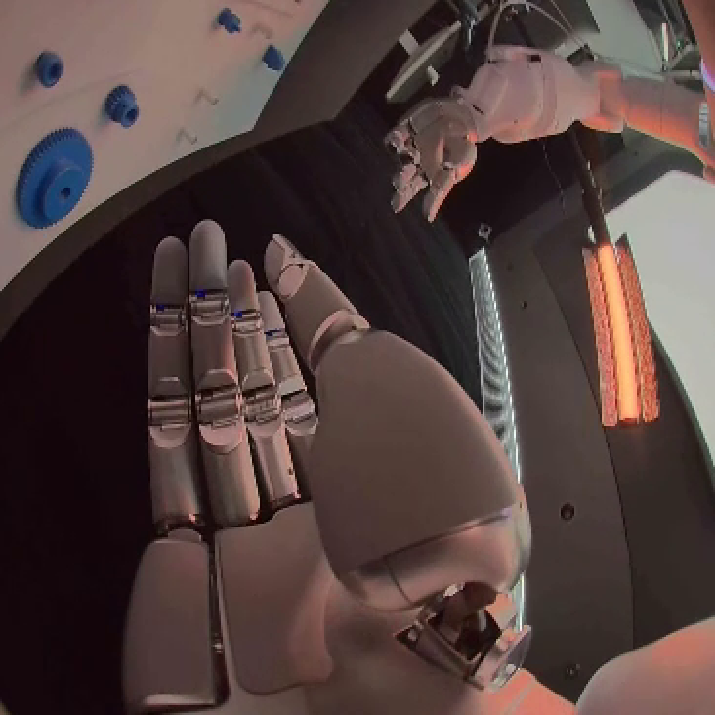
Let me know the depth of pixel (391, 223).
roughly 1461 mm
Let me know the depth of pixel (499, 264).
roughly 2344 mm
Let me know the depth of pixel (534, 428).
roughly 1249 mm
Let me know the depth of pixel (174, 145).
roughly 198 mm
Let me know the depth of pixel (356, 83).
roughly 549 mm
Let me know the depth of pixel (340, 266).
roughly 920 mm
